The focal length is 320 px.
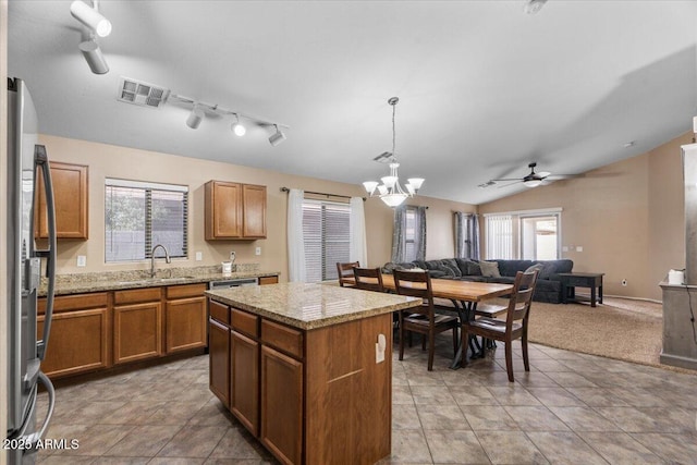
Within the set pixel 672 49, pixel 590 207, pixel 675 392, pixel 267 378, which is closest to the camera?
pixel 267 378

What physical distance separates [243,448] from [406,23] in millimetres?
3182

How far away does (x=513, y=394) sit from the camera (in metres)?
2.66

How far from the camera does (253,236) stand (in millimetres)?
4258

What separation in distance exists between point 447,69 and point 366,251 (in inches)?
145

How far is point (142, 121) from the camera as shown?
3.24m

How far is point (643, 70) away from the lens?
11.7 ft

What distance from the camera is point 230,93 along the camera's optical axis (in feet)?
9.71

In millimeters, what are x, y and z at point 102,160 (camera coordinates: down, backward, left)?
(-783, -3473, 2676)

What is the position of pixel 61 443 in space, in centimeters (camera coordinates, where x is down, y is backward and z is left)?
(134, -202, 182)

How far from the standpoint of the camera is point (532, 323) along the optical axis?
4.93 m

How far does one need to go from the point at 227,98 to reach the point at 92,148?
1663 millimetres

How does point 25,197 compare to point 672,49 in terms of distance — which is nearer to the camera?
point 25,197

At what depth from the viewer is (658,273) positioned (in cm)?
643

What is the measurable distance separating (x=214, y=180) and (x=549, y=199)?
8034 millimetres

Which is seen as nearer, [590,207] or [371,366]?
[371,366]

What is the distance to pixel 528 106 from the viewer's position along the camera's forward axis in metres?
4.09

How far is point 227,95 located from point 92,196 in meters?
1.89

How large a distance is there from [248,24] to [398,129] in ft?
7.84

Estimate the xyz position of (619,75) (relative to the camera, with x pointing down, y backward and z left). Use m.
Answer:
(-1.79, -3.63, -3.08)

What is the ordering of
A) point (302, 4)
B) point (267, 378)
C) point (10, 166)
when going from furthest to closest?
point (302, 4)
point (267, 378)
point (10, 166)

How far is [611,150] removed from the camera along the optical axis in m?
6.33
